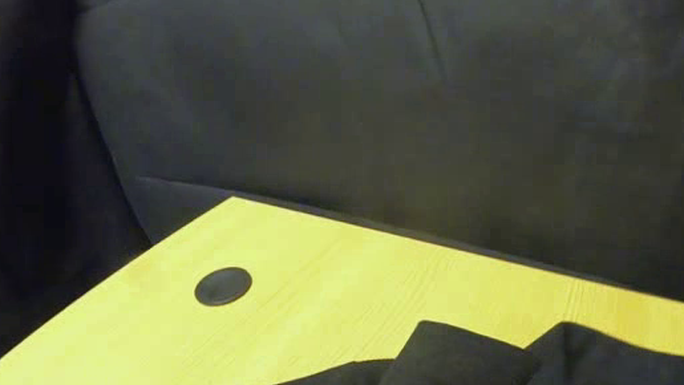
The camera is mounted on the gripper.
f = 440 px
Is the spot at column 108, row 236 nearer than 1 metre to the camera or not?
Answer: yes
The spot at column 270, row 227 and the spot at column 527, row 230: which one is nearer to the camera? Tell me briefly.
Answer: The spot at column 527, row 230 is closer to the camera.
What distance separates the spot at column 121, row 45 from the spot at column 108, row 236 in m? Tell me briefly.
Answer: 0.44 metres or so.
